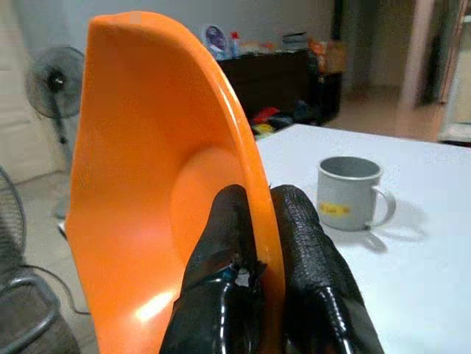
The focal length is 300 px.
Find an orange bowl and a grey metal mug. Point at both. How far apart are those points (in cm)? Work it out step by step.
Orange bowl: pixel (139, 184), depth ~ 17.8 cm
Grey metal mug: pixel (350, 193), depth ~ 39.7 cm
Offset across the image ~ 21.0 cm
Depth offset = 39.7 - 17.8 = 21.9 cm
Total distance = sqrt(offset across the image**2 + depth offset**2) = sqrt(21.0**2 + 21.9**2) = 30.3 cm
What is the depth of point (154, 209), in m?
0.180
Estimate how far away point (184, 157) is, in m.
0.154
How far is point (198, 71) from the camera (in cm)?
8.4
